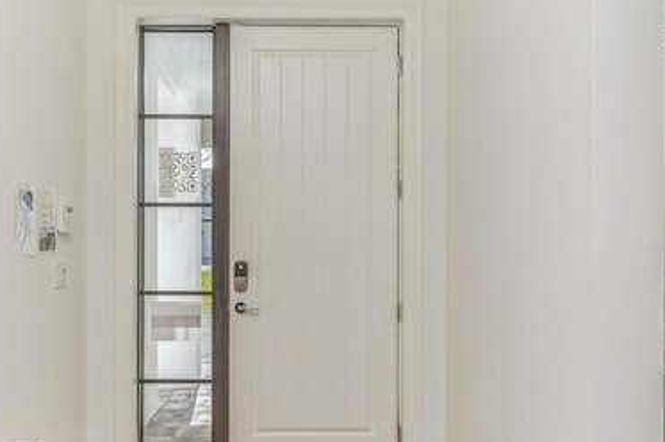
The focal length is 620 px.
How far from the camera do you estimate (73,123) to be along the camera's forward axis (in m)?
2.76

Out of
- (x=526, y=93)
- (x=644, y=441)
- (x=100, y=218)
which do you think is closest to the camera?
(x=644, y=441)

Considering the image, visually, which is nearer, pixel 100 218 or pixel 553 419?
pixel 553 419

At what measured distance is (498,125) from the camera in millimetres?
2398

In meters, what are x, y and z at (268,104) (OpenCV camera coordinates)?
(-0.33, -0.58, 3.08)

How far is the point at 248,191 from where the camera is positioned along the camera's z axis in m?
3.05

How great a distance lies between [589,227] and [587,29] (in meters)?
0.54

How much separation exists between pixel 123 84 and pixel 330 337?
160 centimetres

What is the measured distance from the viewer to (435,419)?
306cm

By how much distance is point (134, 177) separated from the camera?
2963 mm

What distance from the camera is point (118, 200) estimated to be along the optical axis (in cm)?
293

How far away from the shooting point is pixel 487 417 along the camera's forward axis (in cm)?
249

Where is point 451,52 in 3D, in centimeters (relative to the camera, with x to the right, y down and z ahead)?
(56, -80, 299)

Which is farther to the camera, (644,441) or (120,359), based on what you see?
(120,359)

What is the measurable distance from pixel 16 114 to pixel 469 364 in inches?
81.7

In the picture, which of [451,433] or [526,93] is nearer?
[526,93]

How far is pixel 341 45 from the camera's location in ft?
10.2

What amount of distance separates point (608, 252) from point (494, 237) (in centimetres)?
73

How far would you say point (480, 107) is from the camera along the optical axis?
102 inches

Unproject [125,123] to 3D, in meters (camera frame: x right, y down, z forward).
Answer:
(-1.01, -0.47, 2.94)

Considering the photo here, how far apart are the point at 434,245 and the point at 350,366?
731mm

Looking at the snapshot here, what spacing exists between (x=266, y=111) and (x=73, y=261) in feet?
3.83

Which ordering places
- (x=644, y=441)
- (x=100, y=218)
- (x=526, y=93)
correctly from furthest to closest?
1. (x=100, y=218)
2. (x=526, y=93)
3. (x=644, y=441)
